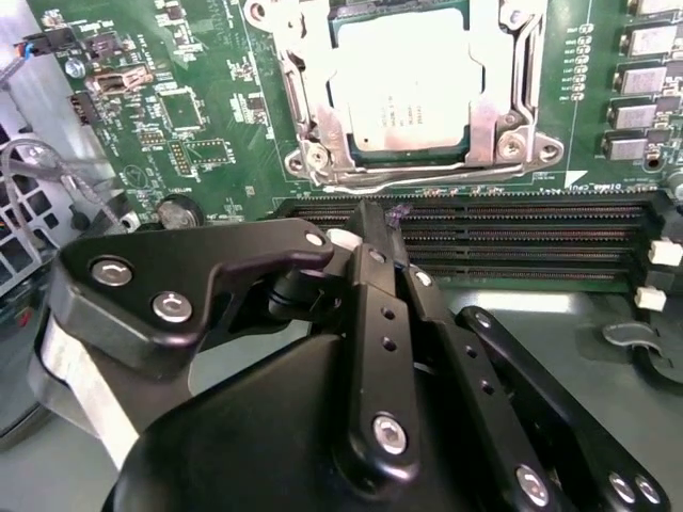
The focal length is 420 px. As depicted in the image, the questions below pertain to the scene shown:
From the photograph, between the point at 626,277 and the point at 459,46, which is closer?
the point at 459,46

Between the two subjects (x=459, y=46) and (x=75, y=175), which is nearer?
(x=459, y=46)

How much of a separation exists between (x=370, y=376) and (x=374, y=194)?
109 mm

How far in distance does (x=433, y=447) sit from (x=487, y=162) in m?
0.104

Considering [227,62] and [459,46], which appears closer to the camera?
[459,46]

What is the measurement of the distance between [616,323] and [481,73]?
107 millimetres

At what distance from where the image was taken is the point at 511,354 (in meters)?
0.106

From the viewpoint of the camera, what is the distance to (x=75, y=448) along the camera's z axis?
0.523 ft

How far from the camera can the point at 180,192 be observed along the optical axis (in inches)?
7.86

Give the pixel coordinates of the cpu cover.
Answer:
(487, 106)

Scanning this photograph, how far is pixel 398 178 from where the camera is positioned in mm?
161

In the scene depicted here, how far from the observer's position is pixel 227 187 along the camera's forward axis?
7.48 inches

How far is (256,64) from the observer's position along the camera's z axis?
15.3 centimetres

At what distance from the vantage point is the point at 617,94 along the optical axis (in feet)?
0.420

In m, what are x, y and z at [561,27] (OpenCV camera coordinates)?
(0.065, -0.066, 0.122)

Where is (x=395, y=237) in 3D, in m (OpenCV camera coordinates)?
(0.018, -0.005, 0.142)

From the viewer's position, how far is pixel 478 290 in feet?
0.619

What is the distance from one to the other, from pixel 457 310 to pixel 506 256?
3.2cm
